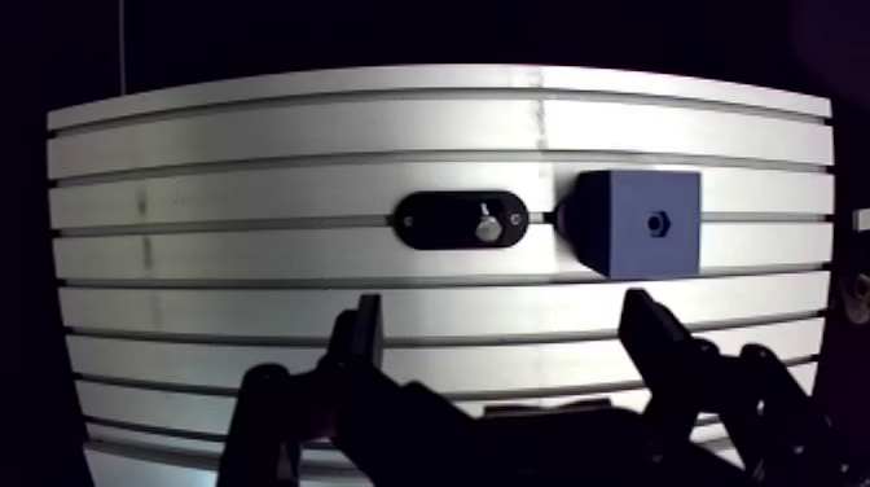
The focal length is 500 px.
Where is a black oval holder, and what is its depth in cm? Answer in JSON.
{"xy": [434, 220], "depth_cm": 37.7}
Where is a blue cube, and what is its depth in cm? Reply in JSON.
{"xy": [640, 223], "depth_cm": 31.7}
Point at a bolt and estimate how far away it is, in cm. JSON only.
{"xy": [488, 228], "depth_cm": 33.8}
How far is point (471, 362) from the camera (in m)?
0.404
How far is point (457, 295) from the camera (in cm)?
39.8
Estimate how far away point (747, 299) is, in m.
0.391
